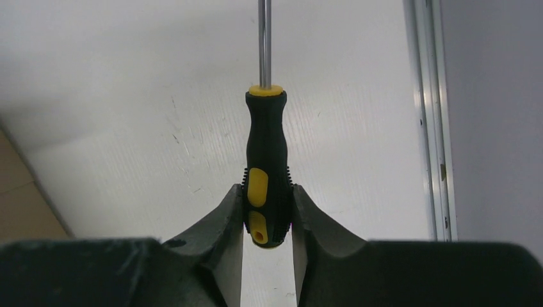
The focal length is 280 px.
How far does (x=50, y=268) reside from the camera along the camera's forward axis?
3.2 cm

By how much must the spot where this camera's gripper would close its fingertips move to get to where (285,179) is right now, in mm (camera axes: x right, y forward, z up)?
(8, -19, 7)

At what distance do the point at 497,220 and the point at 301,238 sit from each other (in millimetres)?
383

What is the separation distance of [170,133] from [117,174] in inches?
3.34

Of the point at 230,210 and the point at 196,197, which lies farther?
the point at 196,197

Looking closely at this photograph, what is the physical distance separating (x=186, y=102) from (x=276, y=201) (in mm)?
233

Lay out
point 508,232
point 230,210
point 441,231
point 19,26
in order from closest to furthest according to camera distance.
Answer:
1. point 230,210
2. point 19,26
3. point 508,232
4. point 441,231

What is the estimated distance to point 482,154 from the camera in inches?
13.36

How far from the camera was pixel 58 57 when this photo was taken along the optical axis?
30.3cm

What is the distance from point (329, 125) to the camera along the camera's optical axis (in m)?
0.335

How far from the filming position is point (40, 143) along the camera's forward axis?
323 millimetres

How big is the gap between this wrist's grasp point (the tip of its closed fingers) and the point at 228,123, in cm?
19.4

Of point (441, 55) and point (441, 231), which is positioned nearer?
point (441, 55)

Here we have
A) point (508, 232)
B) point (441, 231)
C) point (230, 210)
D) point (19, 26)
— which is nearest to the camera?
point (230, 210)

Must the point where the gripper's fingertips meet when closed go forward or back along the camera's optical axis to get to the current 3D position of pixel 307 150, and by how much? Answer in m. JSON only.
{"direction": "forward", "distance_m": 0.191}

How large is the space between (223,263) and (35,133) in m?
0.368

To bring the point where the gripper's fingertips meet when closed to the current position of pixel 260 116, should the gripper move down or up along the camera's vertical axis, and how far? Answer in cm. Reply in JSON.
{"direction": "up", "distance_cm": 3.5}

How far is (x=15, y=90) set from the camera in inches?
12.15

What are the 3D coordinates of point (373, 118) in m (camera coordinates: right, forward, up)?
(0.124, 0.336, 0.046)

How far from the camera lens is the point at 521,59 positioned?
0.266 meters

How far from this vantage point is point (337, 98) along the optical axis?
0.329 metres

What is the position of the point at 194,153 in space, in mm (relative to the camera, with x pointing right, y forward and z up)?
(-94, 334, 3)

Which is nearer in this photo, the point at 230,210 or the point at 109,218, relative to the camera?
the point at 230,210

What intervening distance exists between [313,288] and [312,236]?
0.047ft

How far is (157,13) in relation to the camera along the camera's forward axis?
0.298 metres

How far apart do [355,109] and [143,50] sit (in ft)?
0.829

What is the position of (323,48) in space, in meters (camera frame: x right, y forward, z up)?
(0.059, 0.316, 0.123)
